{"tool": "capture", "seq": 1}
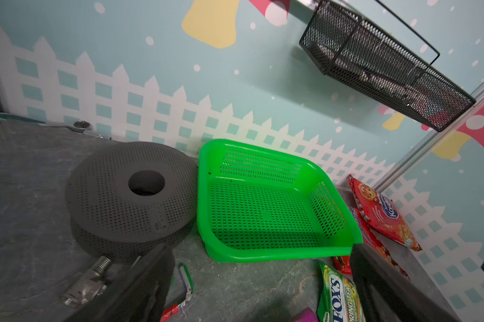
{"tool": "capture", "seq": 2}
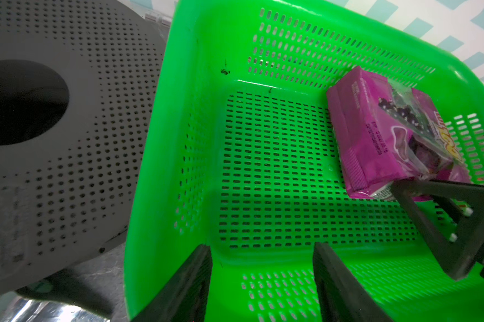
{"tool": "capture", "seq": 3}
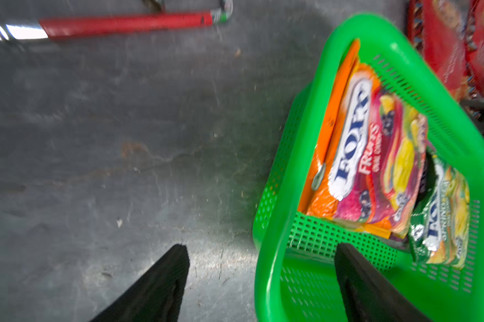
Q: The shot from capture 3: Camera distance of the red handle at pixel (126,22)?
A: Its depth is about 15.5 cm.
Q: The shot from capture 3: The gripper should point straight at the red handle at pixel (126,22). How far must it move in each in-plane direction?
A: Shift it 11.1 cm left and 10.8 cm up.
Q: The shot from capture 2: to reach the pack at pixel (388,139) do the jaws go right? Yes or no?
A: yes
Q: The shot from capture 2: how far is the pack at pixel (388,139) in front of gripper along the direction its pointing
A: Around 11.9 cm forward.
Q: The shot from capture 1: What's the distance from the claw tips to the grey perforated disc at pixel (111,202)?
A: Distance is 28.8 cm.
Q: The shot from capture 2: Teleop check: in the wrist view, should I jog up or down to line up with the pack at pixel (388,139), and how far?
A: Jog 1.0 cm up.
